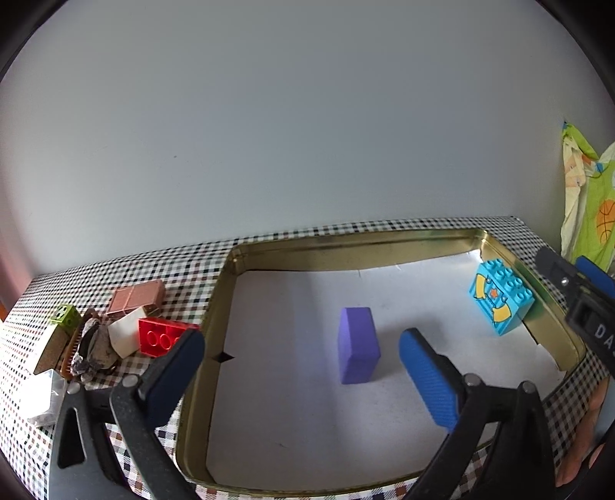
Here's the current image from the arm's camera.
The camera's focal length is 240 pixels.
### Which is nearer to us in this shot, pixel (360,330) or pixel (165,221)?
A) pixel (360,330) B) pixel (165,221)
A) pixel (360,330)

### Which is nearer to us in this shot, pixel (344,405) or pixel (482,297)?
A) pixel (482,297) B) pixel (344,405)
B) pixel (344,405)

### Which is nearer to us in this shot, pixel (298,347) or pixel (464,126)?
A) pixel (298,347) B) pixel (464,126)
A) pixel (298,347)

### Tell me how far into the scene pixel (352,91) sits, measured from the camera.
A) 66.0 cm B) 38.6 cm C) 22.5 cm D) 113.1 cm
C) 22.5 cm

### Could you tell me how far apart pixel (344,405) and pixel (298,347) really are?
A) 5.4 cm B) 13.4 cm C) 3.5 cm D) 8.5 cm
A) 5.4 cm

